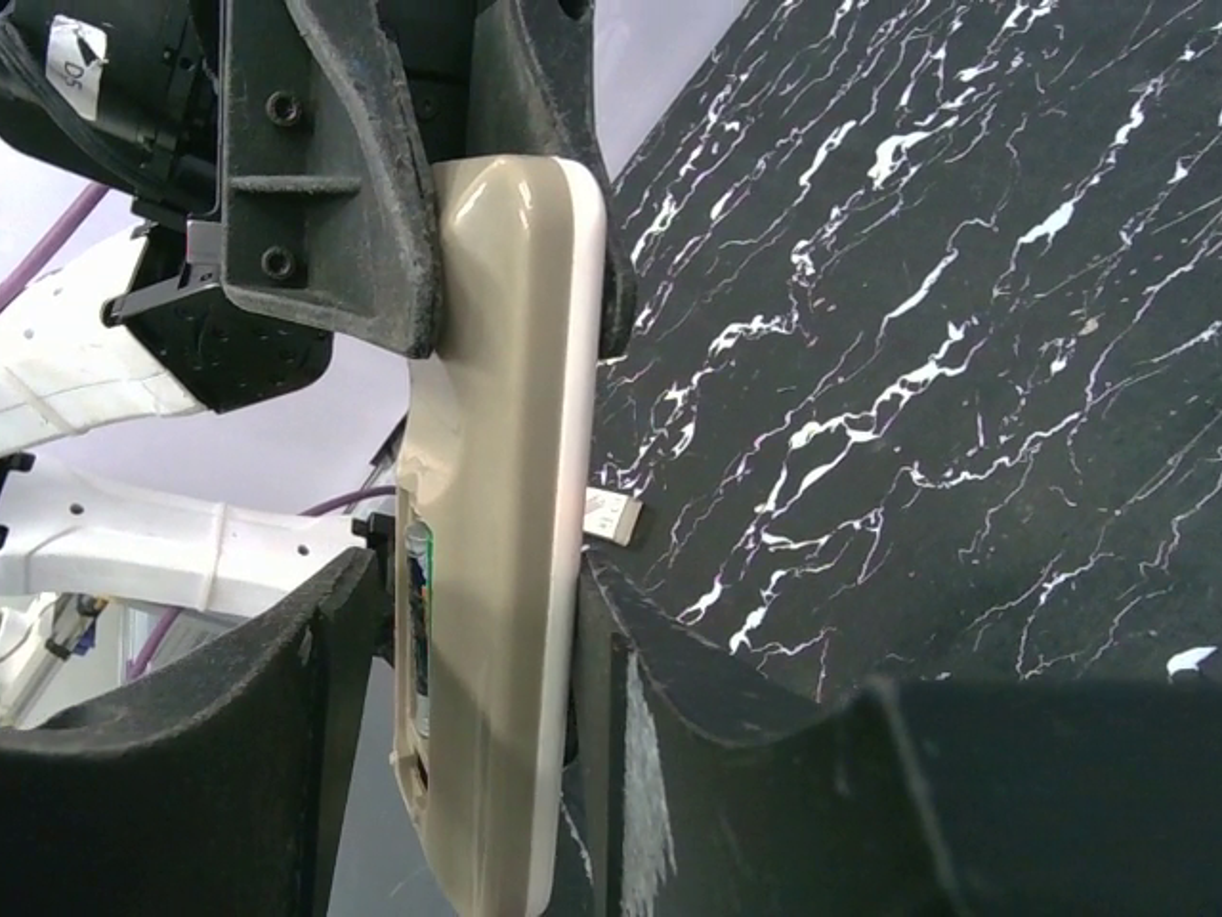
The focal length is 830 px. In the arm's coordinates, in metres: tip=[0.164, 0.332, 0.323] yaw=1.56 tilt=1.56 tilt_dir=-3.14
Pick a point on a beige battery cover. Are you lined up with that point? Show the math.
Beige battery cover: at (501, 392)
Where the gripper would land, going straight down: (467, 565)
Error right in the image ~ 0.035 m
Error up in the image ~ 0.000 m
Image right, in the arm's axes = (cos(yaw), sin(yaw)) = (cos(1.56), sin(1.56)) = (0.011, 1.000)
Image up, in the arm's axes = (-sin(yaw), cos(yaw)) = (-1.000, 0.011)
Move = error right * image right + error up * image up = 0.035 * (0.011, 1.000) + 0.000 * (-1.000, 0.011) = (0.000, 0.035) m
Goal = tip + move = (0.164, 0.332) + (0.000, 0.035) = (0.164, 0.367) m
Distance to move = sqrt(0.000**2 + 0.035**2) = 0.035 m
Lined up (within 0.02 m)? 0.035 >= 0.02, so no
